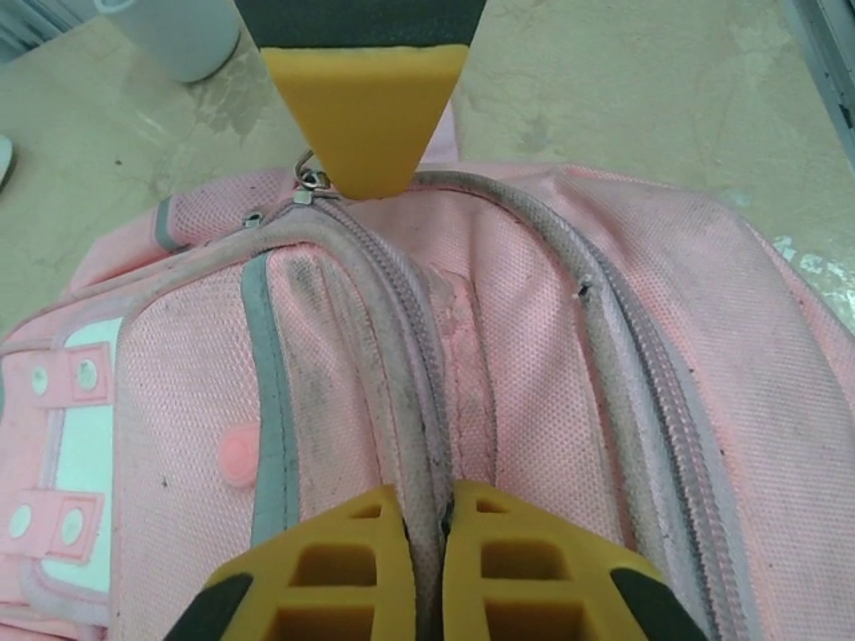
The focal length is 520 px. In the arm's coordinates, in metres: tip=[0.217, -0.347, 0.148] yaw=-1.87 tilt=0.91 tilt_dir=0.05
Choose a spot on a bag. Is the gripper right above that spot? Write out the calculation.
Bag: at (561, 347)
Where the gripper would land: (557, 516)
Error right in the picture ≈ 0.024 m
Error up in the picture ≈ 0.031 m
Picture right, in the arm's axes = (cos(yaw), sin(yaw)) = (cos(-1.87), sin(-1.87)) = (-0.295, -0.956)
Picture up, in the arm's axes = (-sin(yaw), cos(yaw)) = (0.956, -0.295)
Move = error right × picture right + error up × picture up = 0.024 × (-0.295, -0.956) + 0.031 × (0.956, -0.295) = (0.023, -0.032) m
Goal = tip + move = (0.217, -0.347) + (0.023, -0.032) = (0.240, -0.379) m
Length of the move = √(0.023² + (-0.032)²) = 0.039 m
Lined up (within 0.02 m)? 0.039 ≥ 0.02, so no
